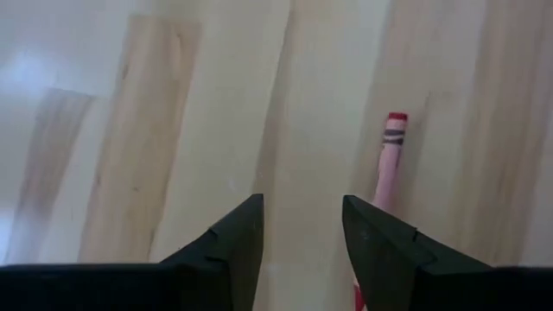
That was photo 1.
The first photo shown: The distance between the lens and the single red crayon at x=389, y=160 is 12.8 cm.
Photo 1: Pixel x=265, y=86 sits 14.0 cm from the camera.
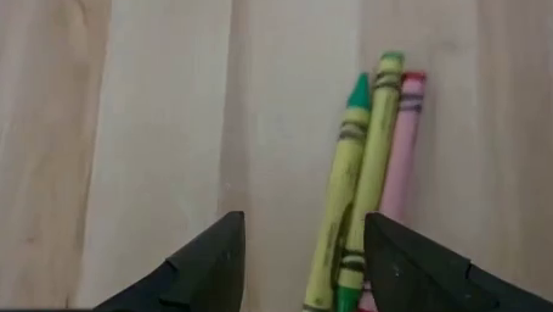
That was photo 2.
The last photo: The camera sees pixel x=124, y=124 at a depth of 13.4 cm.
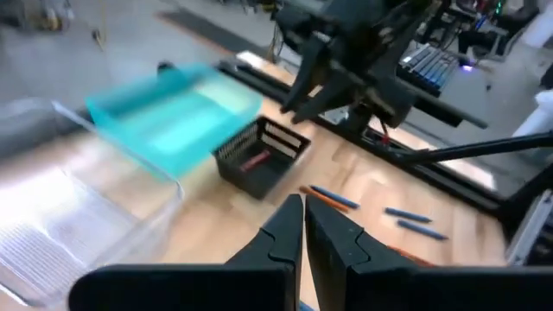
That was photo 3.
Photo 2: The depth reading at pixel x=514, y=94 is 14.1 cm.
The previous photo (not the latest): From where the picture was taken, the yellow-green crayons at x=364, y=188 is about 12.7 cm away.
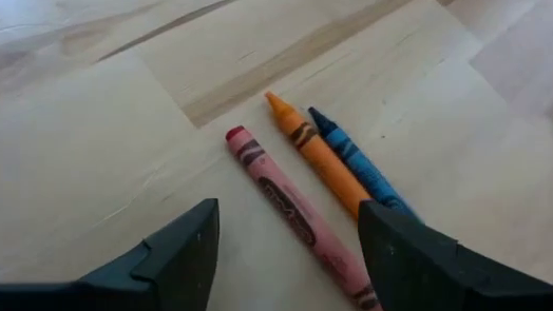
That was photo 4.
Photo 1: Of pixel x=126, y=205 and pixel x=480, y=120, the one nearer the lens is pixel x=480, y=120.
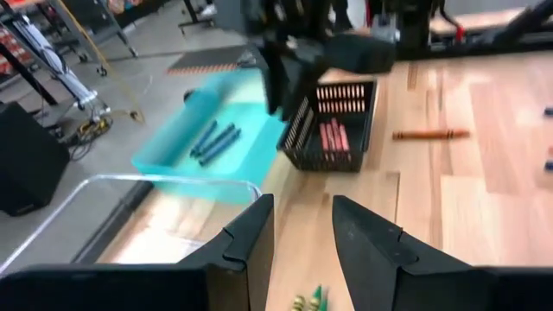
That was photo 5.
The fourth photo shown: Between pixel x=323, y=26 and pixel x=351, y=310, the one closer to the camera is pixel x=351, y=310.
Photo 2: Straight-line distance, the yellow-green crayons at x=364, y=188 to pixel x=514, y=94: 6.6 cm.
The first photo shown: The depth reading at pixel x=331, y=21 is 13.7 cm.
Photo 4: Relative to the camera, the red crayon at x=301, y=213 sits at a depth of 11.8 cm.
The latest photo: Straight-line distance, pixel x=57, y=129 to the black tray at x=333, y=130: 316.6 cm.
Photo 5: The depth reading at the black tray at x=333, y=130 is 42.2 cm.
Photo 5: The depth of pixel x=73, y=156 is 235.8 cm.
